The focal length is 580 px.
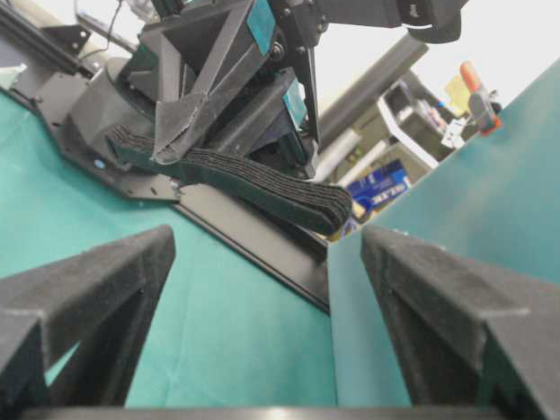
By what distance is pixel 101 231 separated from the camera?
23.16 inches

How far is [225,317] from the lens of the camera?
63.7cm

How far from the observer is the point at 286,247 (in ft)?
2.828

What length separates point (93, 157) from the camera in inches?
25.00

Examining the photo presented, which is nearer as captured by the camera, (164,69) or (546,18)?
(164,69)

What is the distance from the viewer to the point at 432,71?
2.885 meters

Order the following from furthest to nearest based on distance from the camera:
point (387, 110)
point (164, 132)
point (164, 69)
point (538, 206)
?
point (387, 110) → point (538, 206) → point (164, 69) → point (164, 132)

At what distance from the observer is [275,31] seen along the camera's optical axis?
28.2 centimetres

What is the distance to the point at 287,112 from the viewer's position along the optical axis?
11.74 inches

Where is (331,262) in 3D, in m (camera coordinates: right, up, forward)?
(0.081, -0.082, 0.917)

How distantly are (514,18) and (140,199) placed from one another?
255.8 cm

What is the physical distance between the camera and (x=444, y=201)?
0.787 m

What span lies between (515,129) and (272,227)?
1.190 ft

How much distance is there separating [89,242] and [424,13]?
0.389 meters

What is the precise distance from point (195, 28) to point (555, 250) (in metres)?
0.458

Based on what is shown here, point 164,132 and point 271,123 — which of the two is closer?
point 164,132

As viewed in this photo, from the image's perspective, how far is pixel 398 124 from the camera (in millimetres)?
2442

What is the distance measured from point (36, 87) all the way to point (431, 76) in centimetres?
248.5

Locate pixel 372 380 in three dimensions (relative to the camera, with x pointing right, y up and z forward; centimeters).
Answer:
(10.6, -19.5, 66.4)

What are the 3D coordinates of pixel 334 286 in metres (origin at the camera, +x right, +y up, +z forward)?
(0.081, -0.112, 0.857)

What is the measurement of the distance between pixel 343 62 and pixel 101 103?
217.9 cm

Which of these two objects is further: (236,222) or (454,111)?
(454,111)

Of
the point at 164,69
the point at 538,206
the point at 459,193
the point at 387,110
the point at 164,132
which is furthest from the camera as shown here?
the point at 387,110
